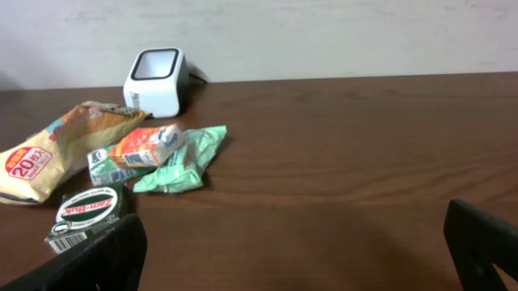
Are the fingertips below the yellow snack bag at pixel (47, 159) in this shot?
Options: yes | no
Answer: yes
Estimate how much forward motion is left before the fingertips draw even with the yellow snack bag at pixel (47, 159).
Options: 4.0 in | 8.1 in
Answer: 8.1 in
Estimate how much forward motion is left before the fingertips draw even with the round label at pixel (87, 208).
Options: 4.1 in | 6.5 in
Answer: 6.5 in
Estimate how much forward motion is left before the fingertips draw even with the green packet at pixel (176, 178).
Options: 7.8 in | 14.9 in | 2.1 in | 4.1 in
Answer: 7.8 in
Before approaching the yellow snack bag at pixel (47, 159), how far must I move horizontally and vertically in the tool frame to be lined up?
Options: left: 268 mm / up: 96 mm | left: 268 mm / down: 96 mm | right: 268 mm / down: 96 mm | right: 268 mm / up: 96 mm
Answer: left: 268 mm / down: 96 mm
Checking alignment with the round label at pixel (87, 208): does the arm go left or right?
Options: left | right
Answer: left
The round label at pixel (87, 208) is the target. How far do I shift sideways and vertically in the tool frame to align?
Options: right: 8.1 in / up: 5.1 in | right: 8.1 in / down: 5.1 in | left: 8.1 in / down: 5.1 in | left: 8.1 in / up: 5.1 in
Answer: left: 8.1 in / down: 5.1 in
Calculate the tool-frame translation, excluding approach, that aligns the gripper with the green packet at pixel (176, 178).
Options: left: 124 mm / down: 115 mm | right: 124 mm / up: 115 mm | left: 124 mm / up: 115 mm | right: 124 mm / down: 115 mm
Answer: left: 124 mm / down: 115 mm
